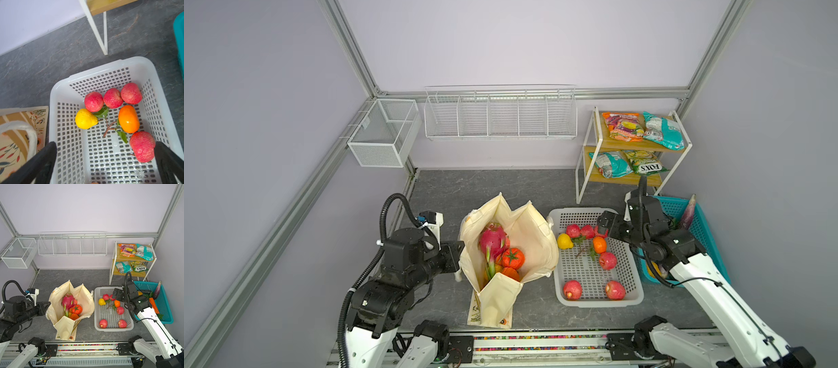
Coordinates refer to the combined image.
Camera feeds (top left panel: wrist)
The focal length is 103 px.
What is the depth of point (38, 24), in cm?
50.0
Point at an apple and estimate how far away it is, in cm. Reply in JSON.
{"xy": [142, 146], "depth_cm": 21.9}
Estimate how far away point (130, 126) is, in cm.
24.1
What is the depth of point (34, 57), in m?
0.50
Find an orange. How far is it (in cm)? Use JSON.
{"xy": [128, 118], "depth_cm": 24.0}
